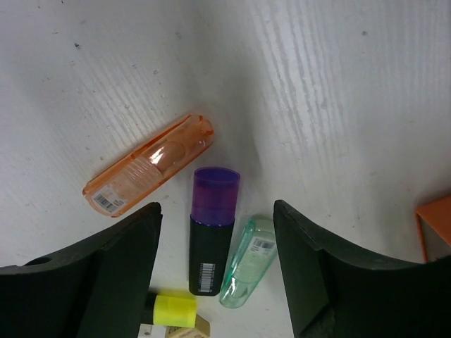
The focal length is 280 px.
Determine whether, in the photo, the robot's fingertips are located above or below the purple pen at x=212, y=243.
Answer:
above
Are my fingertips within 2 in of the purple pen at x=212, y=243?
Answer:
yes
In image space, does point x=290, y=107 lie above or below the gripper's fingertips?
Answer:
above
